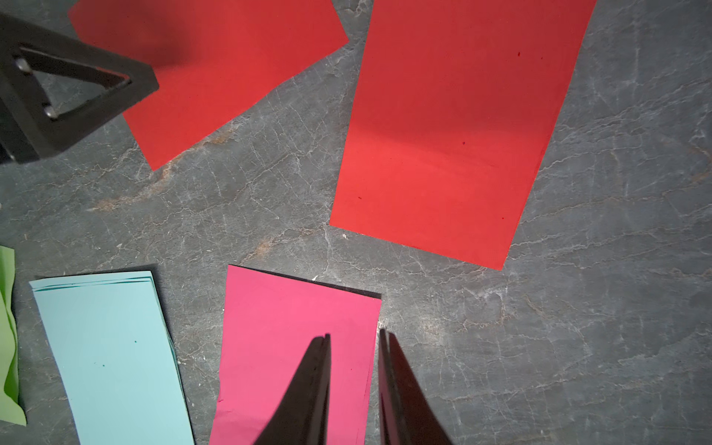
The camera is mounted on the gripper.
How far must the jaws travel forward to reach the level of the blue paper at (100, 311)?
roughly 12.7 cm
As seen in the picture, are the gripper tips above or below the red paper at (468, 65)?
below
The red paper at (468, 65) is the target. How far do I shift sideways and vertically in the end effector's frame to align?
right by 8.9 cm, up by 9.8 cm
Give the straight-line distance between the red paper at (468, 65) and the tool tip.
roughly 20.7 cm
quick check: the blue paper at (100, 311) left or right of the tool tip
left
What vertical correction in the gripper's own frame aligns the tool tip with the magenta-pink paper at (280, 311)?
down by 9.6 cm
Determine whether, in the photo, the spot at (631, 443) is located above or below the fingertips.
below
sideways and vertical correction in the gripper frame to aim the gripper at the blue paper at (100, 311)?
left by 26.5 cm, down by 11.3 cm
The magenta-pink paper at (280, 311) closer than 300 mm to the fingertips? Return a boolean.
true
